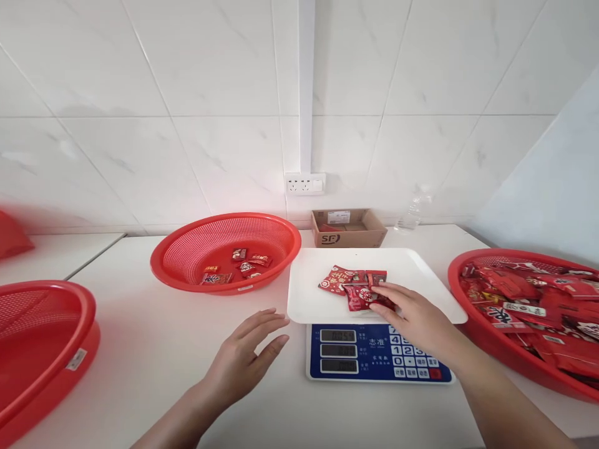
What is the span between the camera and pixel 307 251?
494 millimetres

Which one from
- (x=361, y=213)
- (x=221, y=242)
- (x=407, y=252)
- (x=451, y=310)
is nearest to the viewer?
(x=451, y=310)

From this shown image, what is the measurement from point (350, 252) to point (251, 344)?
32.4 centimetres

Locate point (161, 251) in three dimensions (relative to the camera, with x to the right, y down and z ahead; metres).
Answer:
(-0.324, 0.083, 0.466)

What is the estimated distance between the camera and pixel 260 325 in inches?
10.57

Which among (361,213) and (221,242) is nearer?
(221,242)

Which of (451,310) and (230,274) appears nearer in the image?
(451,310)

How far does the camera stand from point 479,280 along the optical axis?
16.07 inches

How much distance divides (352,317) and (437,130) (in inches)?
24.37

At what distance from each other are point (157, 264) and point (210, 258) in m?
0.150

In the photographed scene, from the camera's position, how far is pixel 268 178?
22.79 inches

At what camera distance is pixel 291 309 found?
0.338 metres

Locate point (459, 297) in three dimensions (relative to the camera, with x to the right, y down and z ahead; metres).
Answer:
(0.286, 0.173, 0.346)

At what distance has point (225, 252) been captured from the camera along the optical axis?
0.588 metres

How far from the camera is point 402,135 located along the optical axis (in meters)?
0.511

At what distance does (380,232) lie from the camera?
561mm

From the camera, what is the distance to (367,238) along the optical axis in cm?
57.0

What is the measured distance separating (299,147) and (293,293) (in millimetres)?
456

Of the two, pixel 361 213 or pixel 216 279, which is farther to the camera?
pixel 361 213

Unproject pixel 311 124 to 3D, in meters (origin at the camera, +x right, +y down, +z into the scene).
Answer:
(0.030, -0.315, 0.472)

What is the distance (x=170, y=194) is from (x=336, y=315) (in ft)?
2.079

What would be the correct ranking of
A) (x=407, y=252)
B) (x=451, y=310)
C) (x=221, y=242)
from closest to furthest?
(x=451, y=310)
(x=407, y=252)
(x=221, y=242)

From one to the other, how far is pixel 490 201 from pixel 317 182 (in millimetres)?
597
